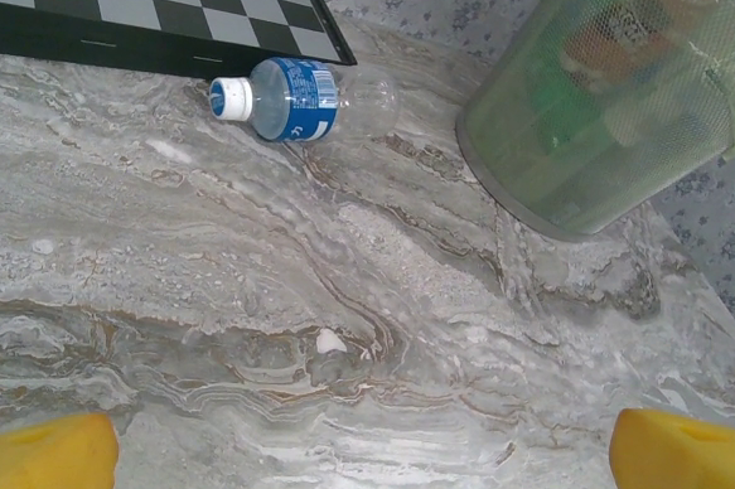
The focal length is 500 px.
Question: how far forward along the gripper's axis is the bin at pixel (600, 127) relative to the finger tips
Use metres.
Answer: Moving straight along its axis, the tool tip reaches the level of the bin at pixel (600, 127) after 0.361 metres.

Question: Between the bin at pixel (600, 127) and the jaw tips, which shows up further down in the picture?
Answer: In the picture, the jaw tips appear further down.

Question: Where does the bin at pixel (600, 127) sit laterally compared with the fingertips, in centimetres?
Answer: Taken left-right from the claw, the bin at pixel (600, 127) is located 20.6 centimetres right.

